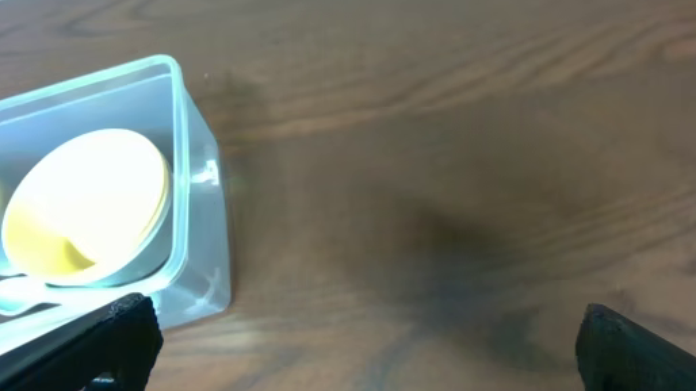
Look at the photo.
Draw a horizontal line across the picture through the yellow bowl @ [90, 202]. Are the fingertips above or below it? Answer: Below
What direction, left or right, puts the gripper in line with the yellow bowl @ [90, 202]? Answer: Left
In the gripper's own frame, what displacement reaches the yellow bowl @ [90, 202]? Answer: 21.0 cm to the left, 8.7 cm down, 22.3 cm forward
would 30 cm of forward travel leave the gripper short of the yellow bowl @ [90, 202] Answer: No
